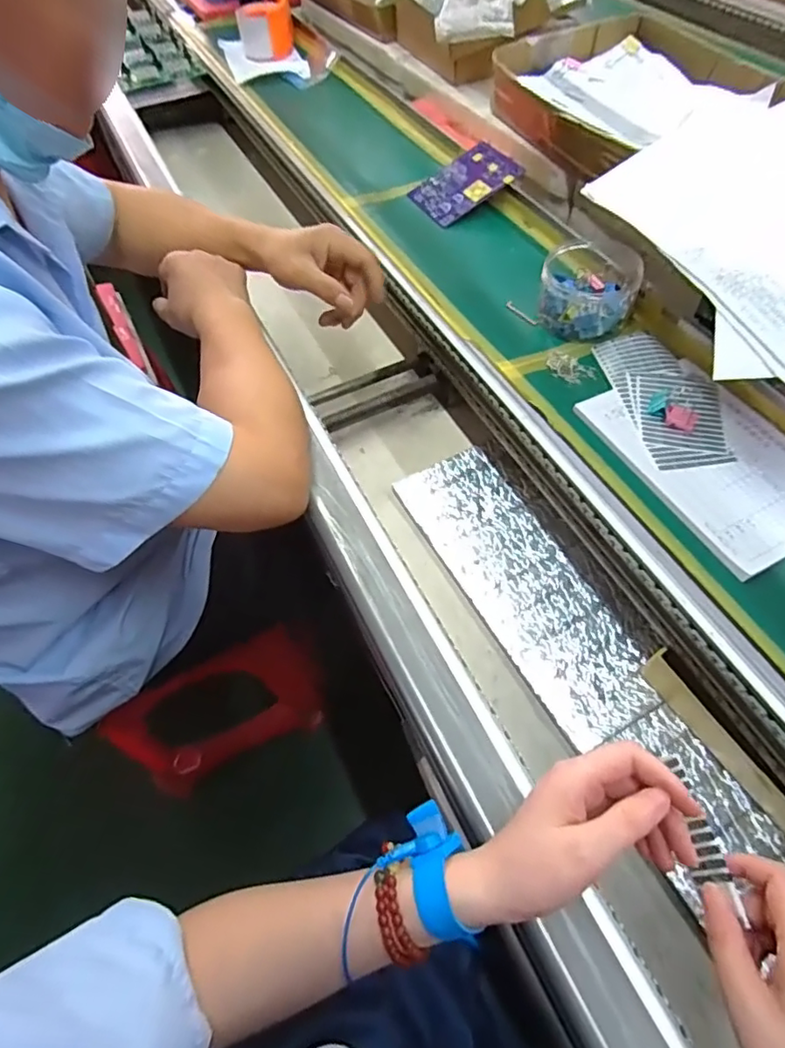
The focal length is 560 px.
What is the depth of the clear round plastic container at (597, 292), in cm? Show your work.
Opposite edges: (539, 287), (640, 287)
Physical size ≈ 10.6 cm
Size in the image = 640 − 539 = 101 px
Depth = focal length × physical size / size in the image = 560 × 10.6 / 101 = 58.8 cm
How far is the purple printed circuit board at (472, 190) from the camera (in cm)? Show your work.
Opposite edges: (425, 213), (507, 156)
Physical size ≈ 13.1 cm
Size in the image = √((507 − 425)² + (213 − 156)²) = 100 px
Depth = focal length × physical size / size in the image = 560 × 13.1 / 100 = 73.4 cm
